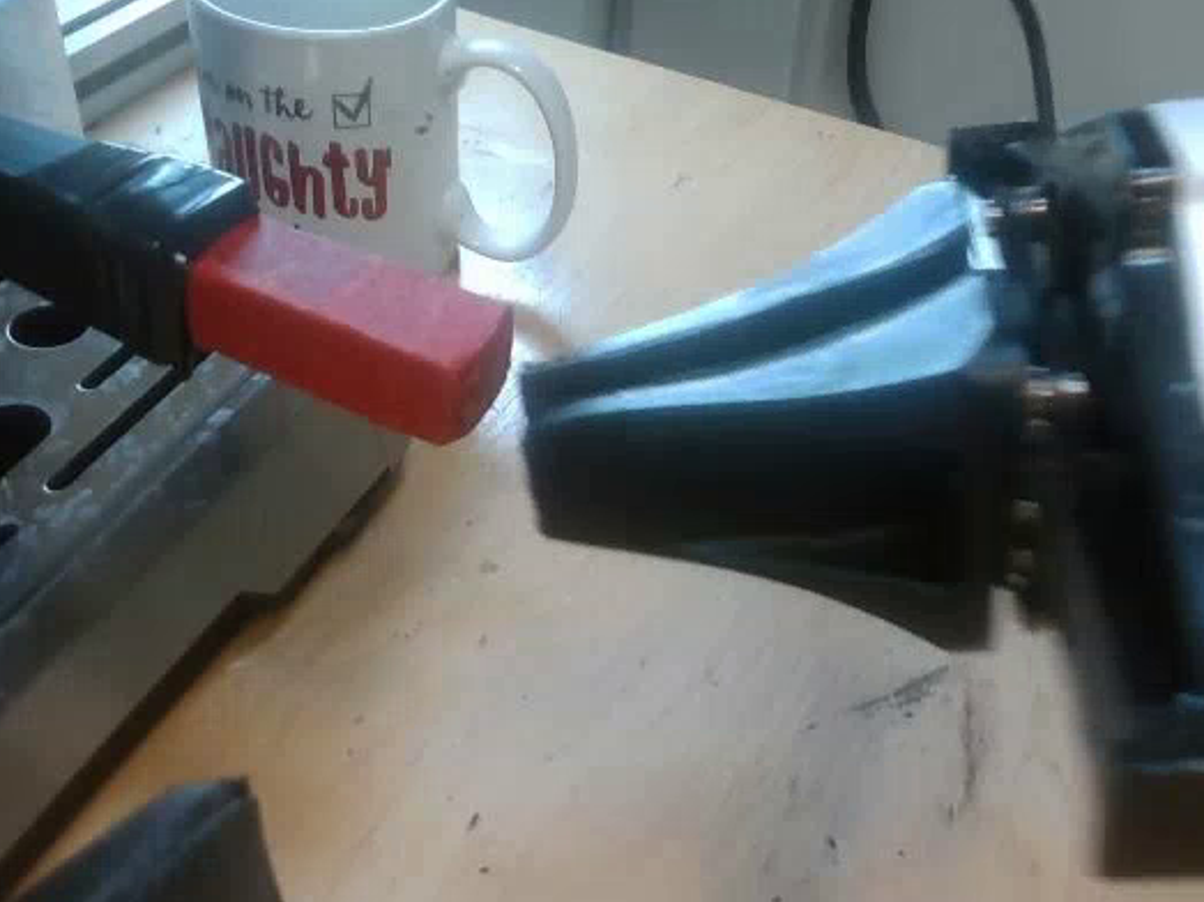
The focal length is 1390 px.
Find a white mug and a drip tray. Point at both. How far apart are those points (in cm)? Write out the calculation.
White mug: pixel (332, 95), depth ≈ 41.9 cm
Drip tray: pixel (56, 475), depth ≈ 31.4 cm
Offset across the image ≈ 12.3 cm
Depth offset = 41.9 - 31.4 = 10.5 cm
Straight-line distance = √(offset across the image² + depth offset²) = √(12.3² + 10.5²) = 16.2 cm
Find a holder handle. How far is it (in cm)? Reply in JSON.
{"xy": [67, 199], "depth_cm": 22.5}
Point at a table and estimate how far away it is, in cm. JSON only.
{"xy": [654, 877], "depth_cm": 32.2}
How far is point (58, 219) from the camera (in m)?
0.227
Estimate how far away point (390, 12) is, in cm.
46.2
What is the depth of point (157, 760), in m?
0.330
